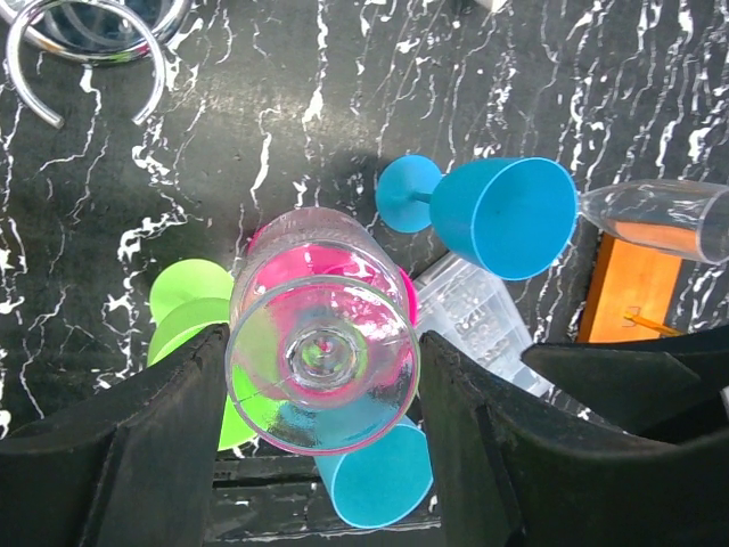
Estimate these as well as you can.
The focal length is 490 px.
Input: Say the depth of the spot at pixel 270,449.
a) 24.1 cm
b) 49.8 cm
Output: b
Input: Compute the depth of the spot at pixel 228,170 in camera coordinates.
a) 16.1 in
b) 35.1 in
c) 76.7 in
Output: a
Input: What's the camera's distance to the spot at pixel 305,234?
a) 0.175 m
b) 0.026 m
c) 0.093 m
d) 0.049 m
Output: a
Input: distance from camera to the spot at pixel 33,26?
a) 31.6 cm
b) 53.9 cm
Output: a
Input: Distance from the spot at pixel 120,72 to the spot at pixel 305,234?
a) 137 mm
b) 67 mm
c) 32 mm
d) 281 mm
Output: d
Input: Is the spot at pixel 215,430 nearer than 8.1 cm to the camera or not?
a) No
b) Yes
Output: a
